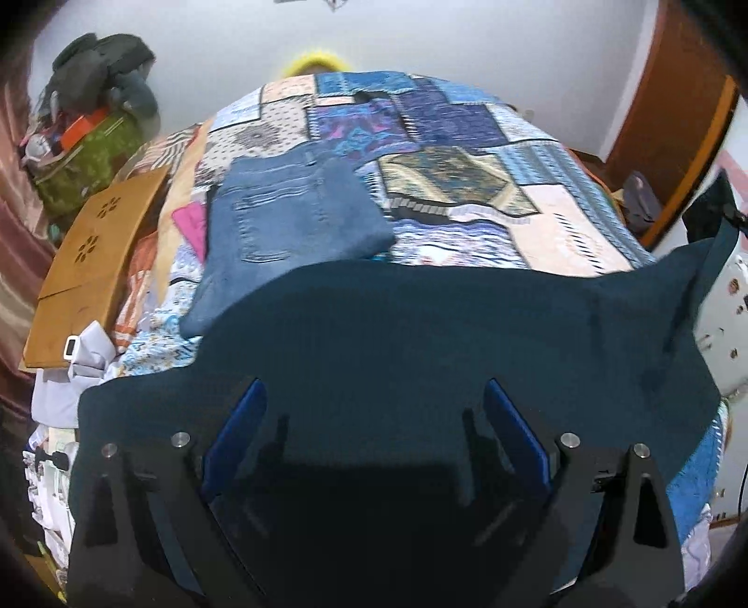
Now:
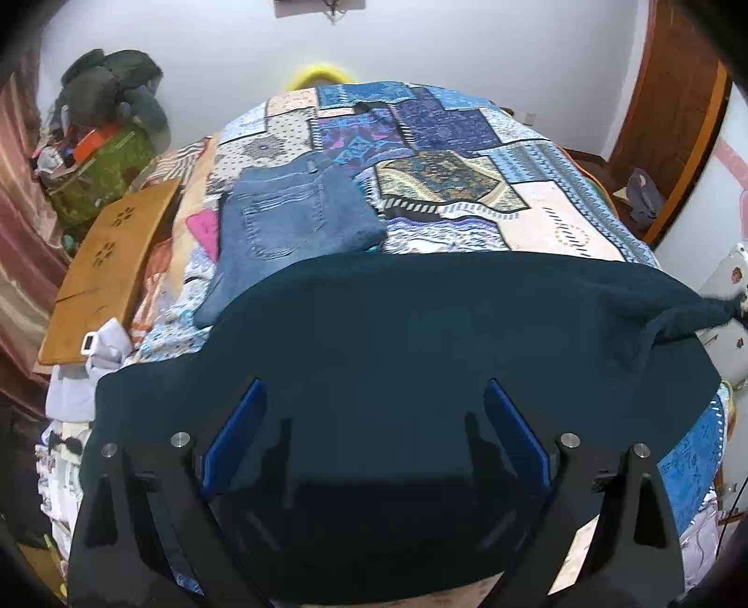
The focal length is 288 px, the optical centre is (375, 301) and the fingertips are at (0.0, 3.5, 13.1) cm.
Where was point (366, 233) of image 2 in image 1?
[374, 238]
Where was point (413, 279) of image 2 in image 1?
[420, 291]
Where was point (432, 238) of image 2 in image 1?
[443, 244]
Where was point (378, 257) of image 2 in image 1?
[387, 267]
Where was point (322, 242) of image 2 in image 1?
[324, 246]
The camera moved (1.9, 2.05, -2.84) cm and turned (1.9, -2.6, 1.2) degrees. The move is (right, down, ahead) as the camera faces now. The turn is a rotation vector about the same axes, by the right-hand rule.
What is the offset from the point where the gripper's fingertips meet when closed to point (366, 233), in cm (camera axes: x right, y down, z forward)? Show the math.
In image 1: (374, 238)
Lens distortion: small
Without the rotation = (374, 238) rotated by (-1.9, 2.6, -1.2) degrees = (386, 248)
Shift in x = 386 - 366 = 20 px
Pixels from centre = 386 - 375 = 11 px
Depth = (focal length * move right - pixels from centre * move ahead) / shift = (288 * 1.9 - 11 * (-2.84)) / 20 = (547.2 - (-31.24)) / 20 = 578.44 / 20 = 28.9 cm
Right of the camera = (x - centre x) * depth / focal length = (366 - 375) * 28.9 / 288 = -0.9 cm
Down from the camera = (y - centre y) * depth / focal length = (233 - 301) * 28.9 / 288 = -6.8 cm
Offset = (right, down, depth) - fingertips = (-0.9, -6.8, 28.9) - (0.0, 3.5, 13.1) = (-0.9, -10.3, 15.8) cm
Is that point where the fingertips would close? no
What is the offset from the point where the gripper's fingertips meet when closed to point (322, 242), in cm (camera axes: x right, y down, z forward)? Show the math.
In image 1: (324, 246)
Lens distortion: small
Without the rotation = (324, 246) rotated by (-1.9, 2.6, -1.2) degrees = (337, 257)
Shift in x = 337 - 322 = 15 px
Pixels from centre = 337 - 375 = -38 px
Depth = (focal length * move right - pixels from centre * move ahead) / shift = (288 * 1.9 - (-38) * (-2.84)) / 15 = (547.2 - 107.92) / 15 = 439.28 / 15 = 29.3 cm
Right of the camera = (x - centre x) * depth / focal length = (322 - 375) * 29.3 / 288 = -5.4 cm
Down from the camera = (y - centre y) * depth / focal length = (242 - 301) * 29.3 / 288 = -6.0 cm
Offset = (right, down, depth) - fingertips = (-5.4, -6.0, 29.3) - (0.0, 3.5, 13.1) = (-5.4, -9.5, 16.2) cm
Is that point where the fingertips would close? no
